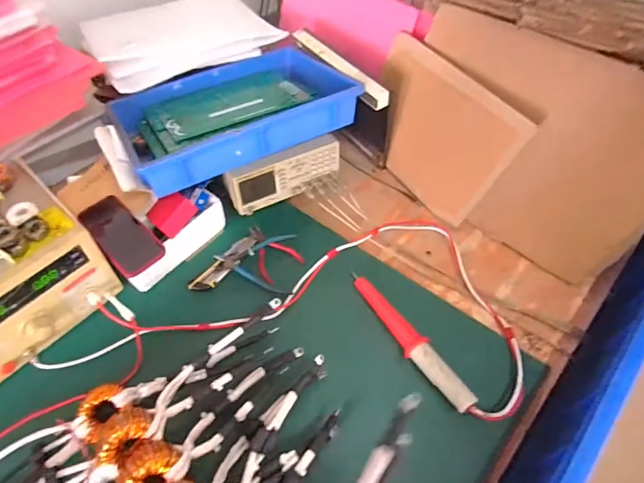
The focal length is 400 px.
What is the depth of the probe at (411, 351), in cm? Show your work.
Edge pixels: (354, 282), (476, 407)
Actual size ≈ 26.7 cm
Size in pixels = √((476 − 354)² + (407 − 282)²) = 175 px
Depth = focal length × actual size / size in pixels = 400 × 26.7 / 175 = 61.0 cm
